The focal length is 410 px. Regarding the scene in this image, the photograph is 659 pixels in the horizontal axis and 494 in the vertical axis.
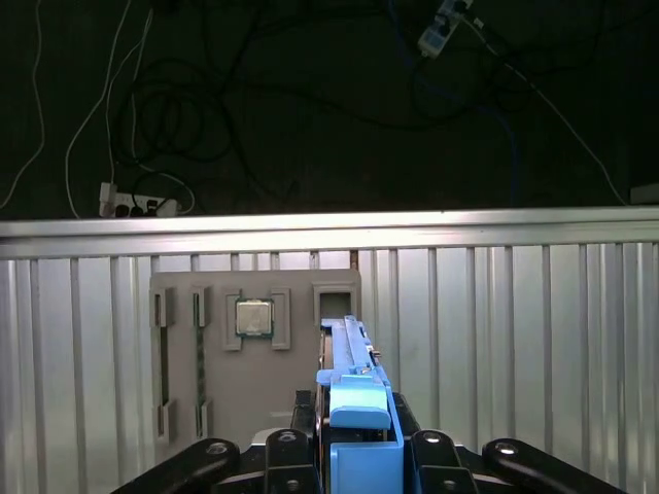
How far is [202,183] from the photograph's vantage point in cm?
122.8

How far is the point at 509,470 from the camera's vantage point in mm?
103

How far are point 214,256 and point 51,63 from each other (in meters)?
1.234

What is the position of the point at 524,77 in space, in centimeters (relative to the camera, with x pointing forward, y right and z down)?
(126.4, 61.1, -54.8)

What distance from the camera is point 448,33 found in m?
1.242

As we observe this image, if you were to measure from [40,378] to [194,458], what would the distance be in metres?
0.398

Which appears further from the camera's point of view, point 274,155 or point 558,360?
point 274,155

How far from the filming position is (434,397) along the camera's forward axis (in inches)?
16.39

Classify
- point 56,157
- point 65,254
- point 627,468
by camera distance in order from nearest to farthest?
point 65,254 < point 627,468 < point 56,157

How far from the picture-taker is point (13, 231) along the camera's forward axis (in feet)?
1.299

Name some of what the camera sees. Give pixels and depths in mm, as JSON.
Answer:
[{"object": "ribbed metal desk", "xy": [515, 351], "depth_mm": 419}, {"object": "square processor chip", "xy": [254, 318], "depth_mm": 388}, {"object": "grey holder plate", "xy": [186, 341], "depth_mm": 397}, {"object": "disk", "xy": [349, 345], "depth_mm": 197}]

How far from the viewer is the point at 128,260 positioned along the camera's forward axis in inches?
15.83

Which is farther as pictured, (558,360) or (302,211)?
(302,211)

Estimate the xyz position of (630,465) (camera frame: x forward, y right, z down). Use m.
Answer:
(0.425, 0.318, 0.225)

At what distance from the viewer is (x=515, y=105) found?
126.6 cm

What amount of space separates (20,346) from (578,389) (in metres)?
0.569

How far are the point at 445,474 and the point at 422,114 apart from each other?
4.193 ft

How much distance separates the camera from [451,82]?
4.112ft
